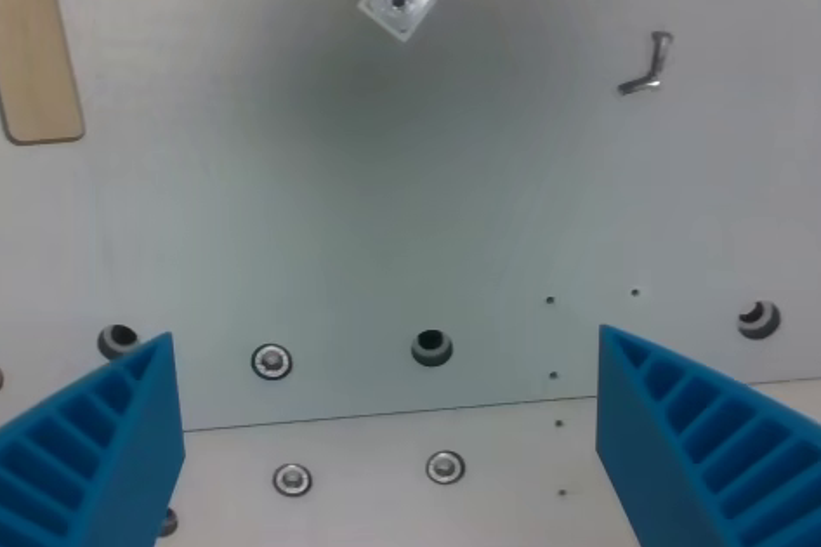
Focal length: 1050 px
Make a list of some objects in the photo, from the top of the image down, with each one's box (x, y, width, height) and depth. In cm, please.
1. small metal screw: [252, 344, 41, 36], 45.2 cm
2. small metal screw: [425, 451, 40, 33], 47.2 cm
3. small metal screw: [273, 464, 39, 33], 47.3 cm

